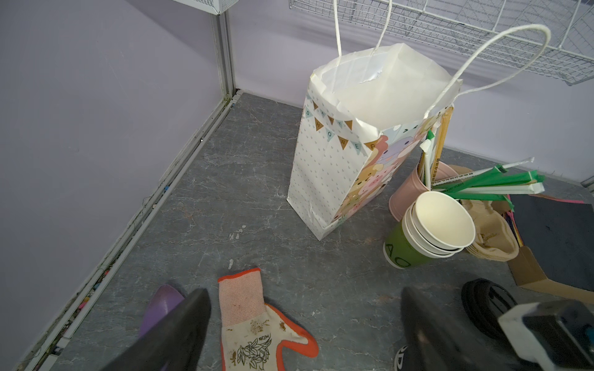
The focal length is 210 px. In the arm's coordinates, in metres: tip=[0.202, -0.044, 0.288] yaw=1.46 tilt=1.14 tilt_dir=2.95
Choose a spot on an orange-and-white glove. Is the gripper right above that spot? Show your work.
Orange-and-white glove: pixel (256, 334)
Going straight down, the gripper lands at: (269, 338)
Offset right in the image ≈ -0.018 m
Offset up in the image ≈ 0.004 m
Image right, in the arm's axes = (cos(yaw), sin(yaw)) = (cos(1.46), sin(1.46)) = (0.111, 0.994)
Image up, in the arm's axes = (-sin(yaw), cos(yaw)) = (-0.994, 0.111)
Move = offset right × image right + offset up × image up = -0.018 × (0.111, 0.994) + 0.004 × (-0.994, 0.111) = (-0.006, -0.017) m
Goal = tip + move = (0.202, -0.044) + (-0.006, -0.017) = (0.196, -0.061) m
Length of the move = √((-0.006)² + (-0.017)²) = 0.018 m
Lined up (within 0.02 m)? 0.018 < 0.02, so yes
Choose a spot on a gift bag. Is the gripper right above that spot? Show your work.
Gift bag: pixel (380, 94)
Going straight down, the gripper lands at: (269, 338)
Offset right in the image ≈ 0.173 m
Offset up in the image ≈ 0.356 m
Image right, in the arm's axes = (cos(yaw), sin(yaw)) = (cos(1.46), sin(1.46)) = (0.111, 0.994)
Image up, in the arm's axes = (-sin(yaw), cos(yaw)) = (-0.994, 0.111)
Move = offset right × image right + offset up × image up = 0.173 × (0.111, 0.994) + 0.356 × (-0.994, 0.111) = (-0.335, 0.211) m
Goal = tip + move = (0.202, -0.044) + (-0.335, 0.211) = (-0.133, 0.167) m
Length of the move = √((-0.335)² + 0.211²) = 0.396 m
Lined up (within 0.02 m)? 0.396 ≥ 0.02, so no
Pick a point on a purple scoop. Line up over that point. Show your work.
Purple scoop: pixel (165, 299)
Going straight down, the gripper lands at: (269, 338)
Offset right in the image ≈ -0.158 m
Offset up in the image ≈ 0.044 m
Image right, in the arm's axes = (cos(yaw), sin(yaw)) = (cos(1.46), sin(1.46)) = (0.111, 0.994)
Image up, in the arm's axes = (-sin(yaw), cos(yaw)) = (-0.994, 0.111)
Move = offset right × image right + offset up × image up = -0.158 × (0.111, 0.994) + 0.044 × (-0.994, 0.111) = (-0.061, -0.152) m
Goal = tip + move = (0.202, -0.044) + (-0.061, -0.152) = (0.141, -0.196) m
Length of the move = √((-0.061)² + (-0.152)²) = 0.164 m
Lined up before the move (within 0.02 m)? 0.164 ≥ 0.02, so no
